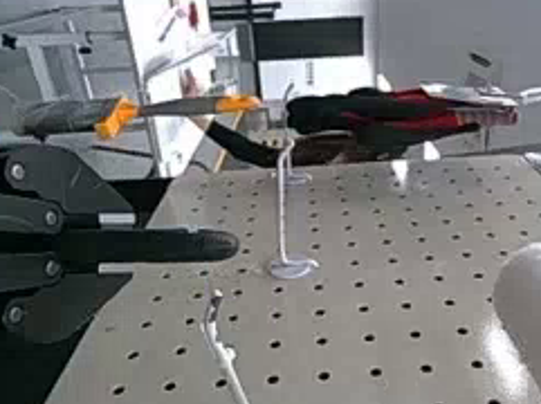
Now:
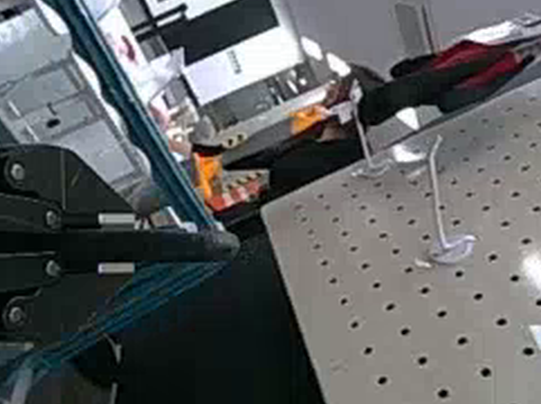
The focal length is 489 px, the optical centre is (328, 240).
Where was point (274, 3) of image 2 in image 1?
[366, 34]
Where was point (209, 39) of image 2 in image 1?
[294, 44]
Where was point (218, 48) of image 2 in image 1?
[299, 55]
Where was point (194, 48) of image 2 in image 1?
[276, 46]
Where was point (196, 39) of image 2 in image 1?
[281, 39]
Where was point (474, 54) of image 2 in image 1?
[414, 100]
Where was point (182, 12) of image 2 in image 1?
[274, 8]
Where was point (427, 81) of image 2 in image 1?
[355, 107]
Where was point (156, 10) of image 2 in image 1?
out of view
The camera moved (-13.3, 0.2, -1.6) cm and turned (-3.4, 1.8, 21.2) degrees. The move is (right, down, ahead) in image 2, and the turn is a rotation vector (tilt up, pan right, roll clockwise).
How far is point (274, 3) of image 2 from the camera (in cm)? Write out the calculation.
Match in image 1: (366, 34)
Lens distortion: small
Corrected for the turn = (366, 34) rotated by (3.4, -1.8, -21.2) degrees = (267, 2)
Disparity in x = 267 - 274 = -7 px, too small to triangulate
Depth by eye ≈ 511.0 cm
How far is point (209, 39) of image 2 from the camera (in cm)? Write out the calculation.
Match in image 1: (294, 44)
Lens distortion: small
Corrected for the turn = (294, 44) rotated by (3.4, -1.8, -21.2) degrees = (202, 39)
Disparity in x = 202 - 209 = -7 px, too small to triangulate
Depth by eye ≈ 512.8 cm
